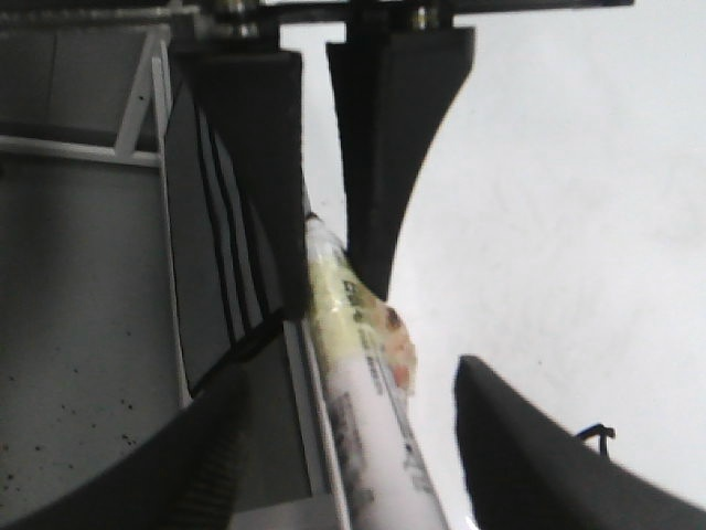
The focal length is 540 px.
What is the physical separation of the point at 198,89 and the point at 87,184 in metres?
1.245

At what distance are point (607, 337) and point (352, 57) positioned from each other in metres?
0.219

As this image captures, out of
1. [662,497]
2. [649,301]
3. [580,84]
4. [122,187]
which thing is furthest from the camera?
[122,187]

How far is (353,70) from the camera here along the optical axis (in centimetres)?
13.1

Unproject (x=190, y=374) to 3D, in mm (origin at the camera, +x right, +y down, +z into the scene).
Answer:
(-202, 147, 657)

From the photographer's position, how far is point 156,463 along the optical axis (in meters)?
0.077

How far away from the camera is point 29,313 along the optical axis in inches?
41.88

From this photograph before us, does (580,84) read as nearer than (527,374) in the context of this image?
No

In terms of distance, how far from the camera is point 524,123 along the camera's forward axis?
1.087 ft

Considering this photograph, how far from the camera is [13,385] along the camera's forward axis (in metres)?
0.999

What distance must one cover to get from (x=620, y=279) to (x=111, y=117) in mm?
1108

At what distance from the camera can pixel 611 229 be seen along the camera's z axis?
0.297 meters

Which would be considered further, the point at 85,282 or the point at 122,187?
the point at 122,187

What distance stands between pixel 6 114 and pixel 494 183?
1.109 meters

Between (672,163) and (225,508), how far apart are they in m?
0.298

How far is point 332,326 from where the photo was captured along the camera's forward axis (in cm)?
14.7

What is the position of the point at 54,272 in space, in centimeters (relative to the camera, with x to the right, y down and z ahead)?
(-62.0, 3.8, 111.6)

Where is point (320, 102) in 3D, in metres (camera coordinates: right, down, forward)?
(-0.026, -0.107, 0.381)

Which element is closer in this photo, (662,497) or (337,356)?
(662,497)

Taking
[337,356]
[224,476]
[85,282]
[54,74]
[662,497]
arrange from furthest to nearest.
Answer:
1. [85,282]
2. [54,74]
3. [337,356]
4. [224,476]
5. [662,497]

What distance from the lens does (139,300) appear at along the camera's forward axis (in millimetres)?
1150

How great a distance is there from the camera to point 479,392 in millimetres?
97

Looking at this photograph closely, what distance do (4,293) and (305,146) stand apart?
0.961 meters
